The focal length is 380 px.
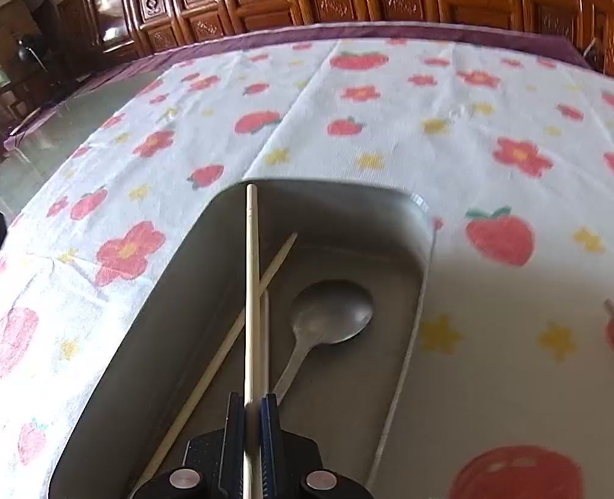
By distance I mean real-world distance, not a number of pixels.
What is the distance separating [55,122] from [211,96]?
0.471m

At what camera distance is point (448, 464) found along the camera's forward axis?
0.467ft

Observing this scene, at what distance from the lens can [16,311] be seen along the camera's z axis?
0.871 feet

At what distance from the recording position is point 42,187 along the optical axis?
0.431m

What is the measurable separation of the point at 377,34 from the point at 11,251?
0.974 metres

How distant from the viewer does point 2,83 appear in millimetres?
1218

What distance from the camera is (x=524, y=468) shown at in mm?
132

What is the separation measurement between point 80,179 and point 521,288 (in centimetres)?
47.2

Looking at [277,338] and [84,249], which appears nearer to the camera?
[277,338]

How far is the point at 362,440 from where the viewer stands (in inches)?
6.19

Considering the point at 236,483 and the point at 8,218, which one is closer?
the point at 236,483

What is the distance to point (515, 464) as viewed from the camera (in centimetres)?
13.4

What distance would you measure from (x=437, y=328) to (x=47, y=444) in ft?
0.819

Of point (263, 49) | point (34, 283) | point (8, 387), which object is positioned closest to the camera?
point (8, 387)

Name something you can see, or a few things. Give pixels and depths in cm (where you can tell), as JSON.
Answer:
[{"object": "pale chopstick", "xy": [251, 293]}, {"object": "tablecloth", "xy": [467, 104], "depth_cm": 34.8}, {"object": "metal tray", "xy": [157, 293], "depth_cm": 17.1}, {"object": "metal spoon", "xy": [330, 314], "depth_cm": 20.2}]

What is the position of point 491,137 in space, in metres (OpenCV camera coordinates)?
(0.170, -0.107, 0.304)

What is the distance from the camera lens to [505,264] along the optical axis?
211mm

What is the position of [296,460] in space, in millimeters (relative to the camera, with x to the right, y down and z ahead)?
(-1, 52, 83)
